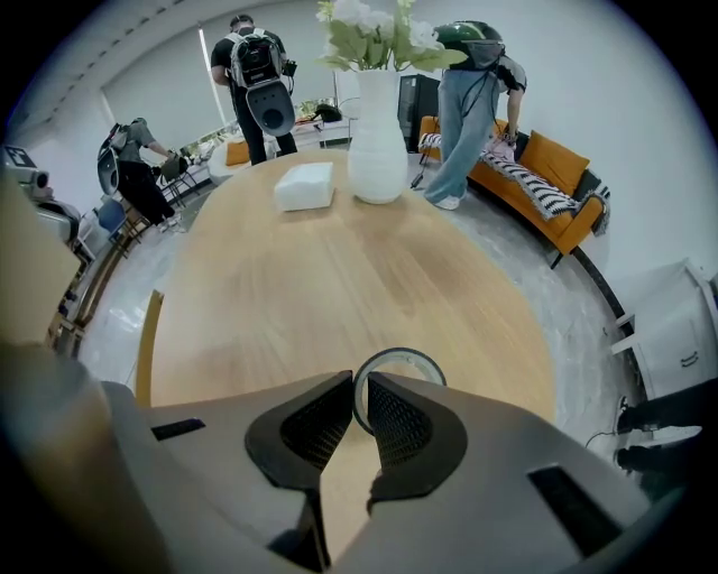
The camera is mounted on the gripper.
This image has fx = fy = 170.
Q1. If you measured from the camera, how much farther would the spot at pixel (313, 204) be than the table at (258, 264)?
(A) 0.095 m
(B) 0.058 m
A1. B

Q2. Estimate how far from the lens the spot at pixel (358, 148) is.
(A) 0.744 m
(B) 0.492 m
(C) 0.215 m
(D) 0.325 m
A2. C

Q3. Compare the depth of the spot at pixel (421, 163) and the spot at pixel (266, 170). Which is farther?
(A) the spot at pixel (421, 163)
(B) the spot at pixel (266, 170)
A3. A

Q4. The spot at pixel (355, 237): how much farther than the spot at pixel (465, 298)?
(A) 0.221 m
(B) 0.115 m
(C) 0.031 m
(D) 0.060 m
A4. D

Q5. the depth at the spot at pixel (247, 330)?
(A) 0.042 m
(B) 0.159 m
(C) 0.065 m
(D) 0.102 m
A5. B

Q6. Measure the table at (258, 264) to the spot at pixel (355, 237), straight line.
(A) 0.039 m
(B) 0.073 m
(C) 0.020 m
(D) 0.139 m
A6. D

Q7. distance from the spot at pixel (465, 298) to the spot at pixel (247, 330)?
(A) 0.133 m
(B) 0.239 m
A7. B

